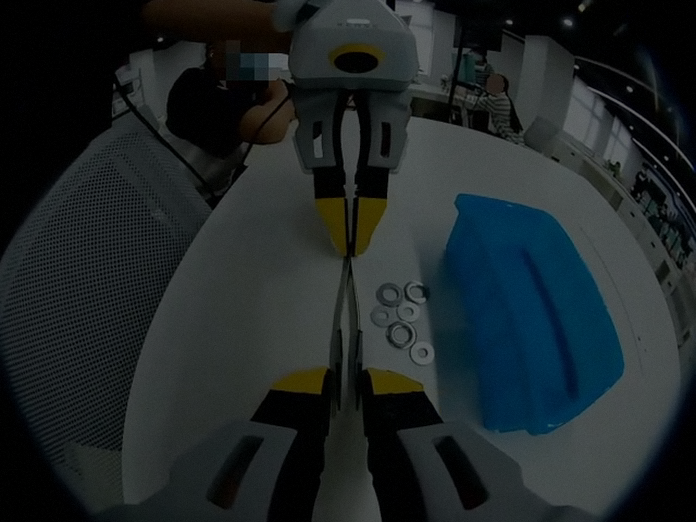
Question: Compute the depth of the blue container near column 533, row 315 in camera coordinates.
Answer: 14.4cm

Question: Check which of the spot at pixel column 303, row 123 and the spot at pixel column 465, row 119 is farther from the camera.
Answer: the spot at pixel column 465, row 119

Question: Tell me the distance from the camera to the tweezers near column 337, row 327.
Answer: 14.3cm

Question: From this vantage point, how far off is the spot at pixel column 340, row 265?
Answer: 17.6cm

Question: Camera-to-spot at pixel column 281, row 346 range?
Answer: 13.2cm

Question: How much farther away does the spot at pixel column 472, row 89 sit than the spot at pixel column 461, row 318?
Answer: 99.7cm

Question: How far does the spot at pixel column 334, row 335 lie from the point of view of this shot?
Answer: 13.9cm

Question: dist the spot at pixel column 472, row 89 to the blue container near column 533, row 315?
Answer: 184.9cm

